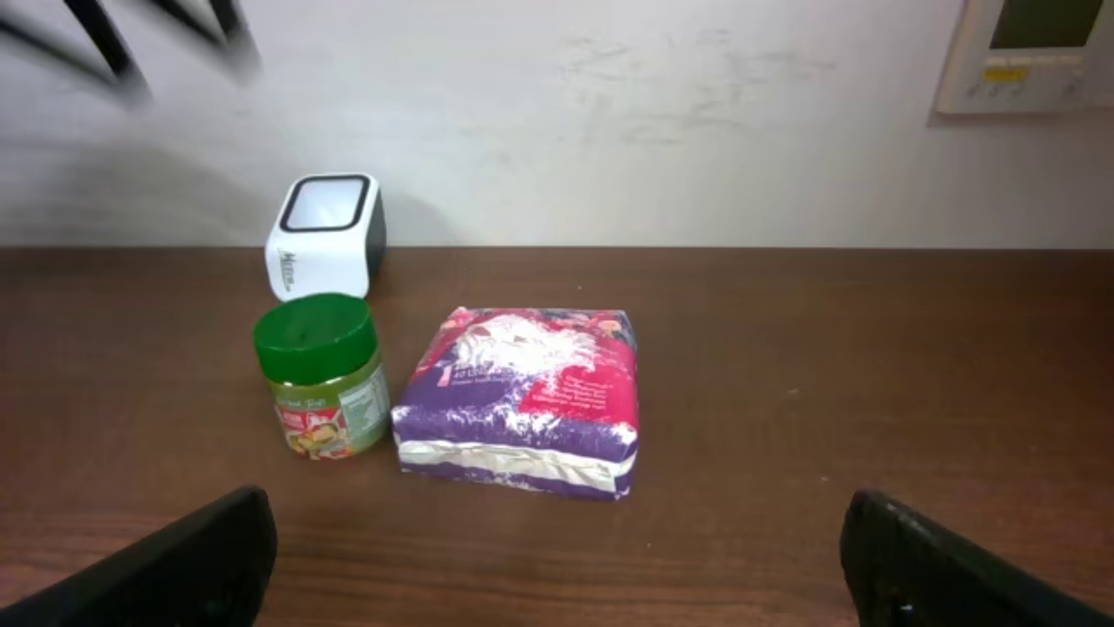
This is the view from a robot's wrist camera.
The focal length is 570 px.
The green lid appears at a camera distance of 312 mm.
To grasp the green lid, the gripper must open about 61 mm.
